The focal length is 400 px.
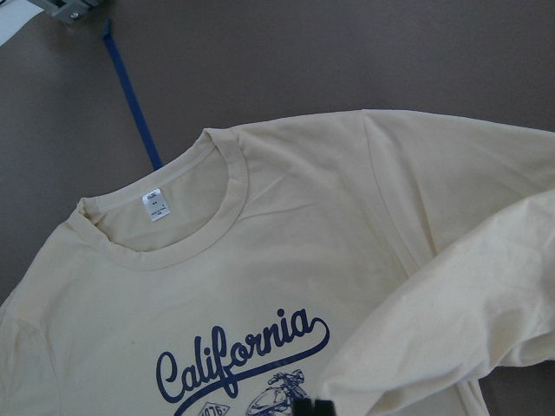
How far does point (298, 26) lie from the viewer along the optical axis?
1.108 feet

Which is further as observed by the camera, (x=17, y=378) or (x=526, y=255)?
(x=17, y=378)

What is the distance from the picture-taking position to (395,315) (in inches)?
8.48

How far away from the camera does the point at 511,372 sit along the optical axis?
30.0 centimetres

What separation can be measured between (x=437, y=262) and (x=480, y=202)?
9.1cm

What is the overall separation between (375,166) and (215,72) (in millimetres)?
166

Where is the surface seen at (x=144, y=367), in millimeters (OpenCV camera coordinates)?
(-129, 154, 384)

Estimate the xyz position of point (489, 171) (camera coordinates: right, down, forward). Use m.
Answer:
(0.157, -0.027, 0.299)

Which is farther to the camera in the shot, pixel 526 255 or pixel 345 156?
pixel 345 156

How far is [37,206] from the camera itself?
16.60 inches

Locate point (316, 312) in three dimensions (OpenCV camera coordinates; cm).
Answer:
(3.1, 8.8, 33.5)

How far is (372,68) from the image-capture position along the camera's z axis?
0.321 m

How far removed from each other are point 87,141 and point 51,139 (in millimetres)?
45

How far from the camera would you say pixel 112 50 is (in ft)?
1.277

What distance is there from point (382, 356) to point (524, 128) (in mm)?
203

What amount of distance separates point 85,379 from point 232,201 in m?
0.243

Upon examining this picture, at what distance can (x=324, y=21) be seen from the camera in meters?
0.332

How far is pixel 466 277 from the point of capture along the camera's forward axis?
248mm

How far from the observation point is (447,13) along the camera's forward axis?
30.5 centimetres

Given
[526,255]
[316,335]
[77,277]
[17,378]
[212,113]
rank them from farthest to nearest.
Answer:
[17,378]
[77,277]
[212,113]
[316,335]
[526,255]

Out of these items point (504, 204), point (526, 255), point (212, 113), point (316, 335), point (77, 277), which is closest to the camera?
point (526, 255)

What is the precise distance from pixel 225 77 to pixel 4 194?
0.281 meters
